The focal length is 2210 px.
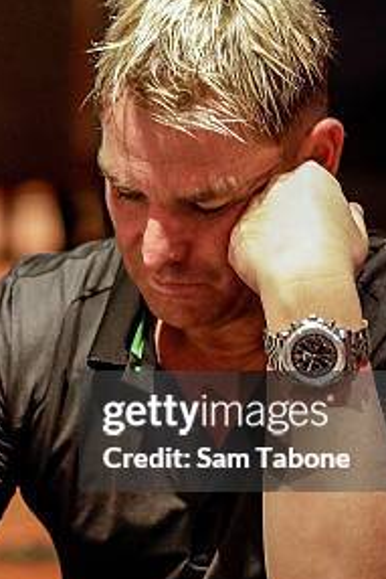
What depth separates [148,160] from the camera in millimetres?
1680

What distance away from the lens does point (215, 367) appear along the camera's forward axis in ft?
5.90

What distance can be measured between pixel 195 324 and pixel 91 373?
0.11 metres

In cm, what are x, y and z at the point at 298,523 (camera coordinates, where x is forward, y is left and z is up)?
(163, -8, -17)

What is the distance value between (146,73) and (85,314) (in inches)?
10.5

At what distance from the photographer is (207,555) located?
1770 millimetres

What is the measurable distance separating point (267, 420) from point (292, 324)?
0.09 metres

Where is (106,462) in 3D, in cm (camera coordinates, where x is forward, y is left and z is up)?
(179, 7, -14)

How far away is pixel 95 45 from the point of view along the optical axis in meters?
1.82

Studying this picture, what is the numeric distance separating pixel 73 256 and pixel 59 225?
4.62 m

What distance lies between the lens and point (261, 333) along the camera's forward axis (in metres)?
1.78

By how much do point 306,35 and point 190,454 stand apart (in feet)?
1.12

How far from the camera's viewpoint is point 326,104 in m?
1.79

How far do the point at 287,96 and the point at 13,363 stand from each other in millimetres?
323

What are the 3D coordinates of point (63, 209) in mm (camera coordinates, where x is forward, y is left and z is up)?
(6021, 353, 218)

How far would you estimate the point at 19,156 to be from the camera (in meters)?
5.63

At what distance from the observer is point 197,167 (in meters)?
1.67

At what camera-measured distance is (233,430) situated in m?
1.72
